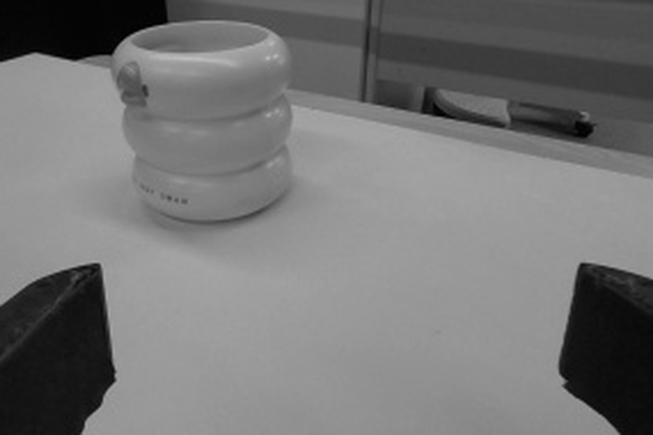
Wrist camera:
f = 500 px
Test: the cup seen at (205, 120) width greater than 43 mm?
Yes.

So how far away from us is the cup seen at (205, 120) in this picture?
265 mm.

